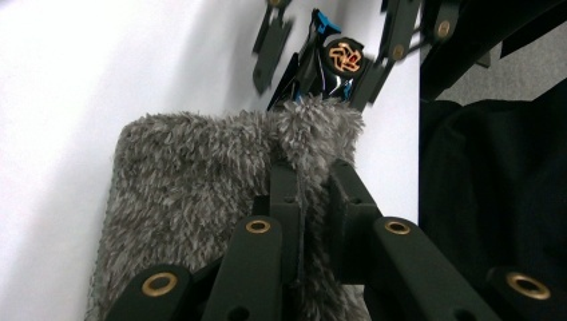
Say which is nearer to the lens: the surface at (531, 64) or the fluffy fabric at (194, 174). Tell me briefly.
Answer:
I'd say the fluffy fabric at (194, 174).
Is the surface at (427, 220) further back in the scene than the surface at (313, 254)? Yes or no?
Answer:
Yes.
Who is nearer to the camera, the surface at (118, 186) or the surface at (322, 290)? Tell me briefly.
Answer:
The surface at (322, 290) is nearer the lens.
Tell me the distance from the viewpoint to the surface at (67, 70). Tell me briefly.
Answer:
I'd say 17.1 cm.
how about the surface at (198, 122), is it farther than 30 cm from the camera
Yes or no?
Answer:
No.
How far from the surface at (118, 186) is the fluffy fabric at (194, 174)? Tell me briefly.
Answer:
They're about 4.0 cm apart.
